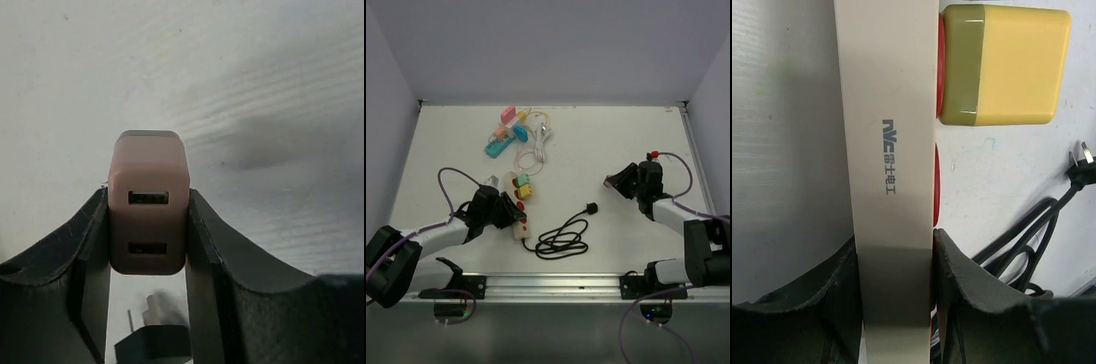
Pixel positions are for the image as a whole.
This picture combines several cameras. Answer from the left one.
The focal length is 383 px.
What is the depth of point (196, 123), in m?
0.194
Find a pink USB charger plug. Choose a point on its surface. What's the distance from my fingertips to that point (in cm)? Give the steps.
Where the fingertips would meet: at (148, 198), depth ≈ 14.9 cm
Pink USB charger plug: at (146, 200), depth ≈ 12.4 cm
Ahead = object depth - fingertip depth = 12.4 - 14.9 = -2.5 cm
Right of the fingertips ≈ 0.0 cm
Down from the fingertips ≈ -0.2 cm
Total distance = √(ahead² + right² + down²) = √((-2.5)² + 0.0² + (-0.2)²) = 2.5 cm
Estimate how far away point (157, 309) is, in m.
0.226
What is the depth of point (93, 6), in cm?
22.9
